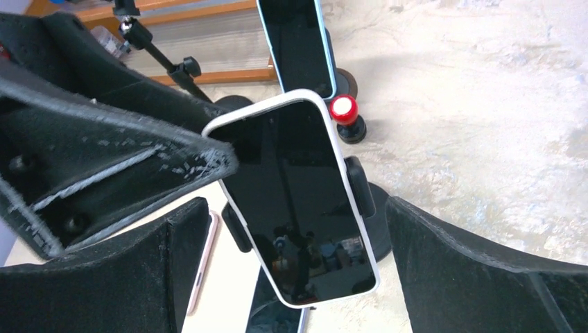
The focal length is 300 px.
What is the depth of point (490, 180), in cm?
36.2
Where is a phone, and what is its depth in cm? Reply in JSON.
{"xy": [288, 193], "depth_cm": 18.5}
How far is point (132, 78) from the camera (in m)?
0.18
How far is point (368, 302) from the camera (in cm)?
36.2
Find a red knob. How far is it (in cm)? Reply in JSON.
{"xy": [344, 104], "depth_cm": 37.7}
